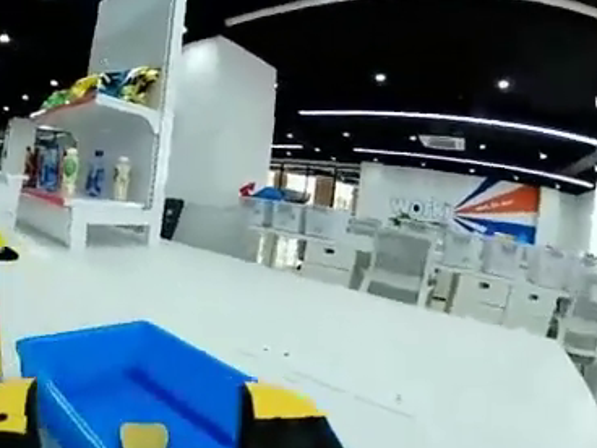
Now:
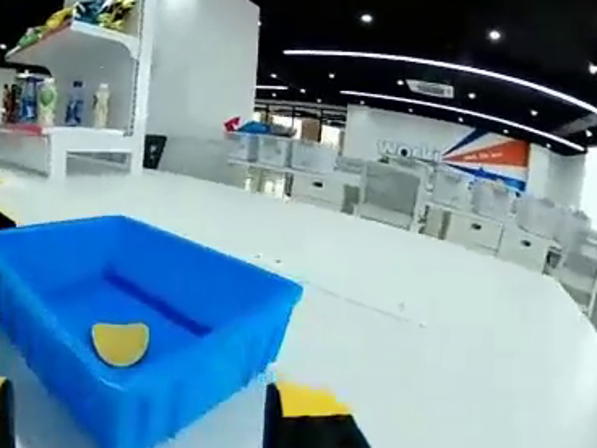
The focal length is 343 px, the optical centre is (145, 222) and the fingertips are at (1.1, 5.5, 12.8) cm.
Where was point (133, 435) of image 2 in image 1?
out of view
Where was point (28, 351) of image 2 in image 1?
[64, 445]
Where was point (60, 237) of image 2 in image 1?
[91, 343]
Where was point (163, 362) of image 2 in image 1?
out of view
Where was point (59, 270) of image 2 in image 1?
[89, 369]
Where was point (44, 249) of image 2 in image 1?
[76, 353]
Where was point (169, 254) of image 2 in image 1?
[189, 363]
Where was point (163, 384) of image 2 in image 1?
out of view
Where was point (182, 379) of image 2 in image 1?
out of view
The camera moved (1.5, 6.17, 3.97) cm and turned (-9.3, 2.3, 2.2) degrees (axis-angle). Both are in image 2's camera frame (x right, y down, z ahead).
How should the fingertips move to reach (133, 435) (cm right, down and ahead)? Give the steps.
Same point in image 1: out of view, so can't triangulate
Estimated depth: about 14.7 cm
Right of the camera: about -0.6 cm
Down from the camera: about 10.7 cm
Offset = (right, down, depth) - fingertips = (-0.6, 10.7, 14.7) - (1.1, 5.5, 12.8) = (-1.7, 5.2, 1.9) cm
Between the fingers? no
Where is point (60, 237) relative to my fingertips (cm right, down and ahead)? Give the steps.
Same point in image 1: (91, 343)
Lens distortion: too large to triangulate
Estimated depth: about 33.8 cm
Right of the camera: about -8.6 cm
Down from the camera: about 1.6 cm
Offset = (right, down, depth) - fingertips = (-8.6, 1.6, 33.8) - (1.1, 5.5, 12.8) = (-9.7, -3.9, 21.0) cm
Between the fingers? no
